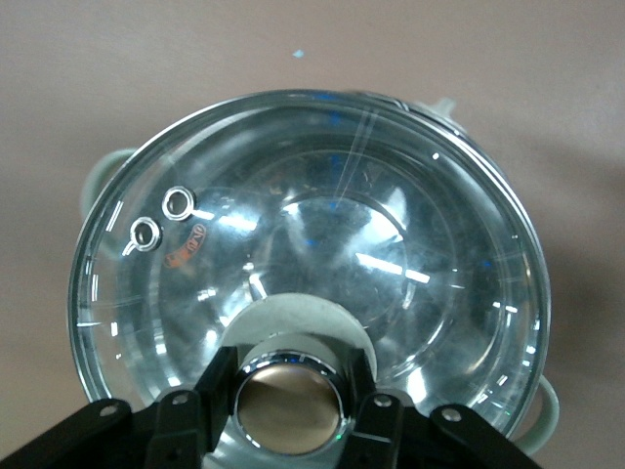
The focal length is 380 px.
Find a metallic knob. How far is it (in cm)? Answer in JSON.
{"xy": [290, 410], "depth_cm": 13.4}
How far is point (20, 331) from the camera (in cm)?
37.4
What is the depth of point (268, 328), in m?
0.154
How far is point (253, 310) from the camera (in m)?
0.156
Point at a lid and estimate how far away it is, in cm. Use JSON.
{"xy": [313, 243], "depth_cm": 20.5}
